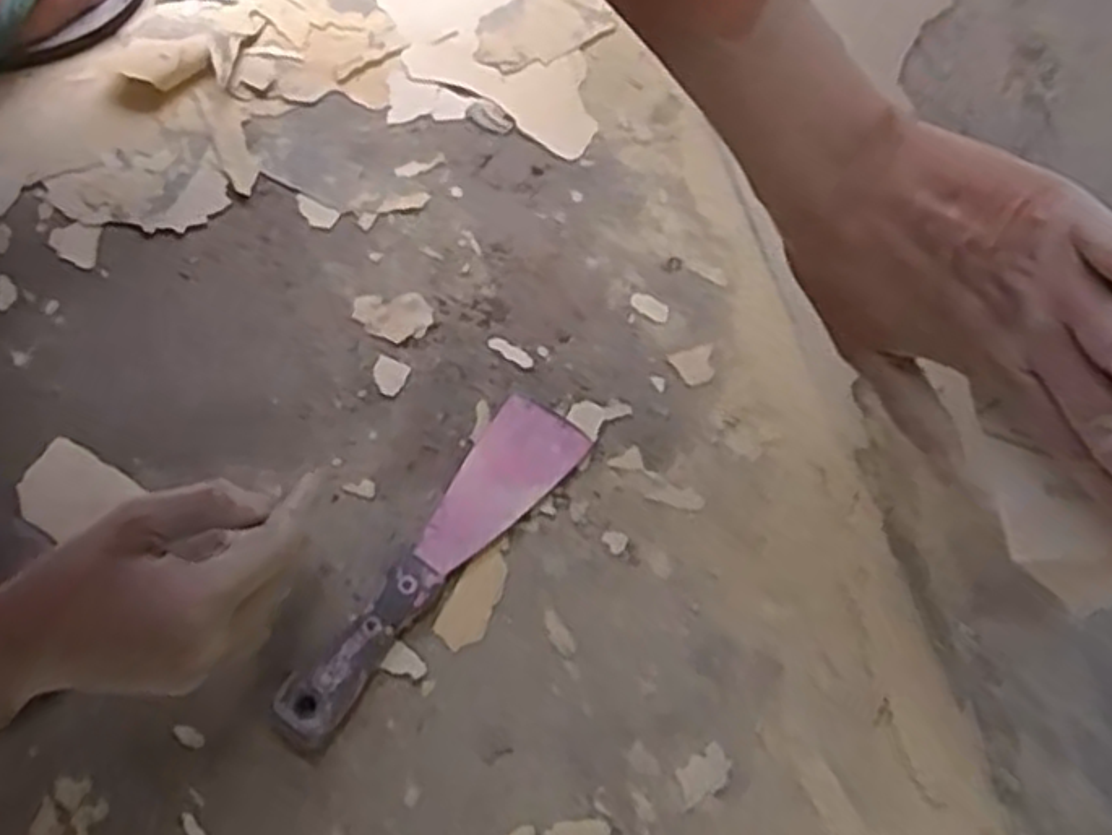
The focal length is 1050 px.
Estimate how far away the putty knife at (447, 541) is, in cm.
50.7
